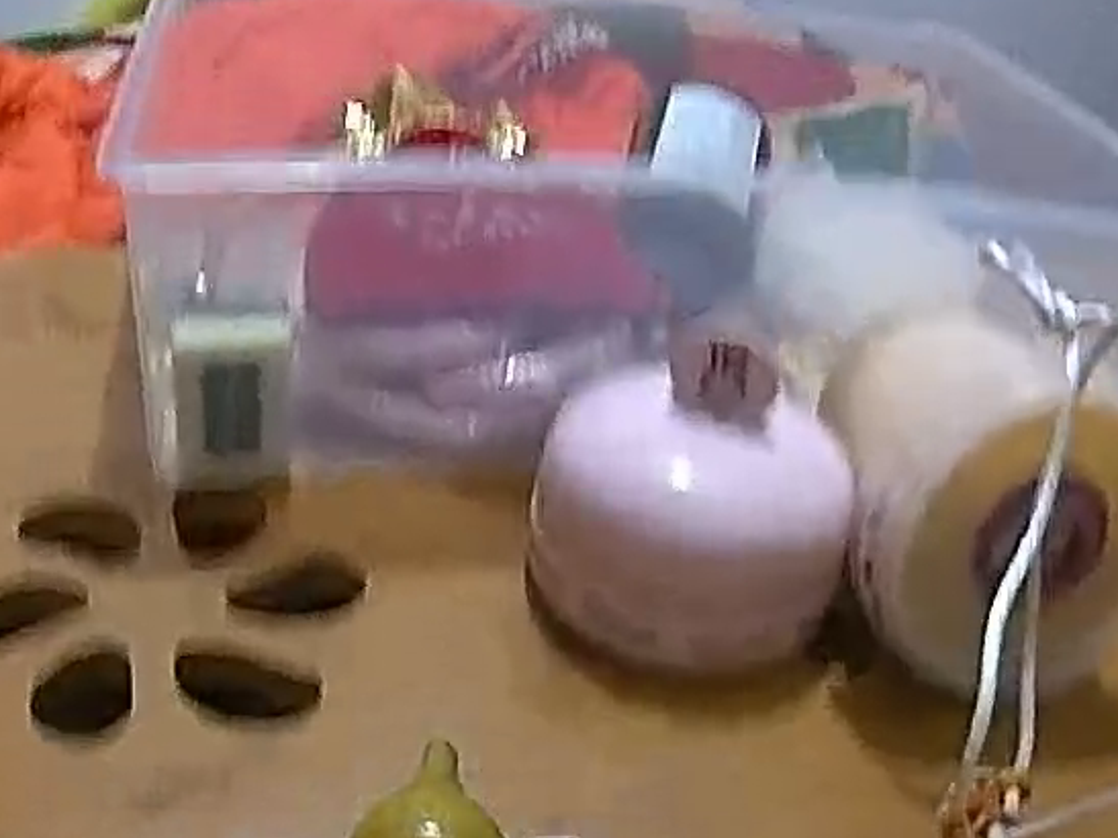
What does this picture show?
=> A clear plastic bin holding assorted items sits on a tan surface with petal-shaped holes, next to a shiny rounded object, a pale roll-like object and a twisted silvery cord.
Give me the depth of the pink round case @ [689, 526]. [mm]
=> The distance from the camera to the pink round case @ [689, 526] is 211 millimeters.
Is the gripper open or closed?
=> That can't be told, because the gripper's jaws aren't clearly visible in the photo.
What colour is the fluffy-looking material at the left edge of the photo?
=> It is bright orange.
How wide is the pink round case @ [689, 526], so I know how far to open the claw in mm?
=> To fit around the pink round case @ [689, 526], the fingers should spread 58 millimeters.
